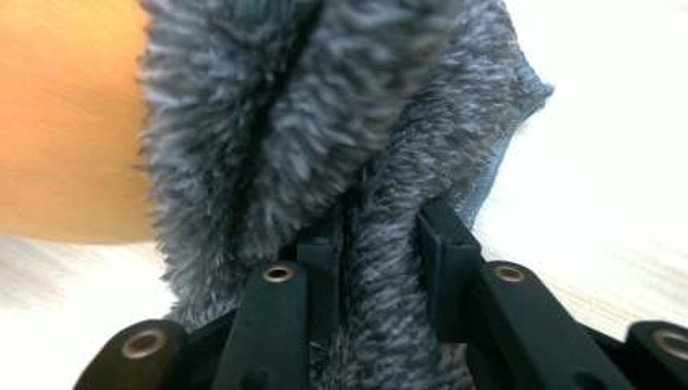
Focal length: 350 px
**Question:** Is the surface at 672,156 less than 8 centimetres away from where the picture was taken?
**Answer:** No

**Question:** Say the depth of the surface at 664,229. Reply in plain English.
**Answer:** Roughly 12.9 centimetres from the viewpoint.

**Question:** Tell me how far into the scene the surface at 497,117 sits, measured from the camera. Reply in plain English.
**Answer:** It's 10.0 centimetres away.

